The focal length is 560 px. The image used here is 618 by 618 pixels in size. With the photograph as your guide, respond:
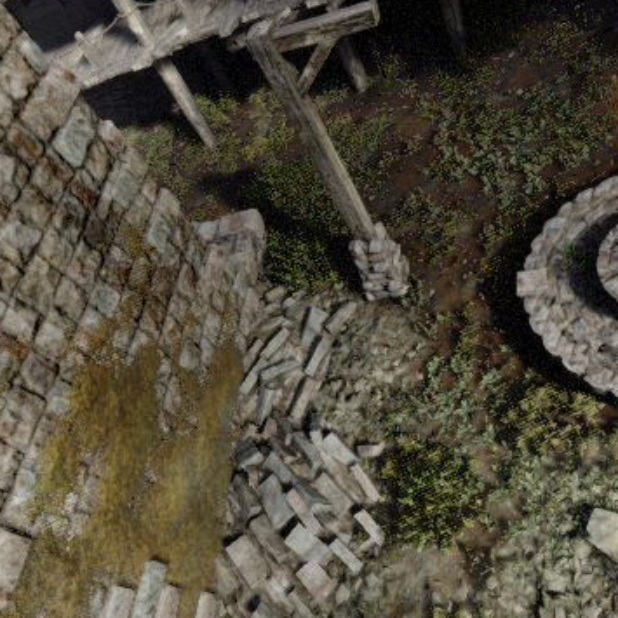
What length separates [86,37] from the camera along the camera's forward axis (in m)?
15.0

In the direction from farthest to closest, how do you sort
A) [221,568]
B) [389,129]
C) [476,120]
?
[389,129] → [476,120] → [221,568]

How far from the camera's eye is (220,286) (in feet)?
31.3

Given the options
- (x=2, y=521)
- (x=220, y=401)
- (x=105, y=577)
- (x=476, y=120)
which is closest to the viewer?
(x=2, y=521)

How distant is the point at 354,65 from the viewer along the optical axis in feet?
43.1

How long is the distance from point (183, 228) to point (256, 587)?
18.0ft

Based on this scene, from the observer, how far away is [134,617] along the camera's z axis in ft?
21.9

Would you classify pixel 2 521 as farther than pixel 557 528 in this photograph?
No

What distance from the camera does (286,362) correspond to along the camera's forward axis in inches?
380

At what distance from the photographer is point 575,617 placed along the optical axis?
604 centimetres

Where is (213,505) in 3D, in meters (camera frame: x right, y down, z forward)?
(-1.41, 2.98, 8.39)

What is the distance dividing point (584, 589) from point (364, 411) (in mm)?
3930

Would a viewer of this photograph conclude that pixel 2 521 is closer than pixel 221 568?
Yes

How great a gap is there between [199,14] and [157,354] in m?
8.94

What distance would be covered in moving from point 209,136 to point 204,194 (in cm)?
183

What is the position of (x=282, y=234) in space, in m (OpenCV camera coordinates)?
(-0.51, -1.57, 12.13)

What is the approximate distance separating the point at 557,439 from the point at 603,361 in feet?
3.95

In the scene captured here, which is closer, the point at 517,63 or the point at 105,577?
the point at 105,577

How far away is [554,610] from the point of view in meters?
6.19

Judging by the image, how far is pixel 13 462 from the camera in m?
5.71

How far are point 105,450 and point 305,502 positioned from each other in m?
2.89

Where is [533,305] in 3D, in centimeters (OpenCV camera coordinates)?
(327, -4, 782)

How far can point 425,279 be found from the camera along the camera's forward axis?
9714 mm
